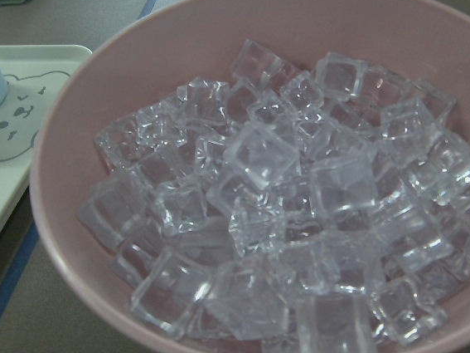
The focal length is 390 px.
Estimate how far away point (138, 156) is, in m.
0.18
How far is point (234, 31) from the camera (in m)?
0.22
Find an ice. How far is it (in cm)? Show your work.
Position in the image: (333, 326)
Edge pixels: (298, 332), (369, 324)
Span in pixels = sqrt((369 - 298)**2 + (332 - 324)**2) = 71 px
True span ~ 2.4 cm
Depth = focal length * true span / span in pixels = 390 * 2.4 / 71 = 13.2 cm
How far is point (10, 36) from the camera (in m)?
0.39
